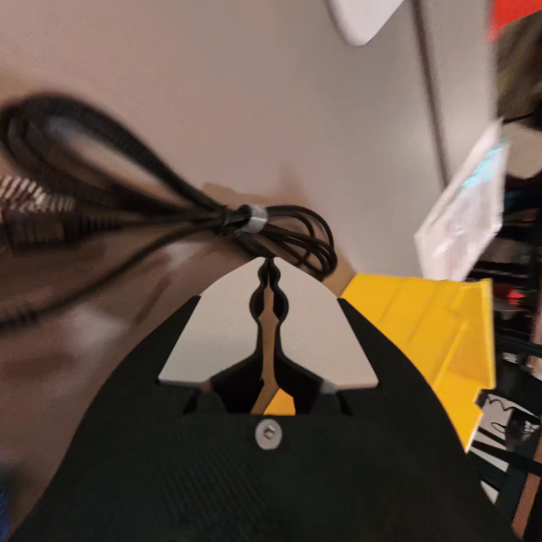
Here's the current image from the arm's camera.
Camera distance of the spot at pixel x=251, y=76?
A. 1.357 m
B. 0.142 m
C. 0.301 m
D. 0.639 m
B
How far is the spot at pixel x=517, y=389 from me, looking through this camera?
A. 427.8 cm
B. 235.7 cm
B
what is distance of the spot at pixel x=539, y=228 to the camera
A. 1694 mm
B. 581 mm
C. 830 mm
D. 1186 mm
A
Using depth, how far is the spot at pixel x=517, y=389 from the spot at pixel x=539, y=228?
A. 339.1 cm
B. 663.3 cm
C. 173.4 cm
C
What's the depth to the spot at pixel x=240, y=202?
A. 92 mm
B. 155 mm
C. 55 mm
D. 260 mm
B
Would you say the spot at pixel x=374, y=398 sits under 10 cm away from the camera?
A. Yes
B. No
A
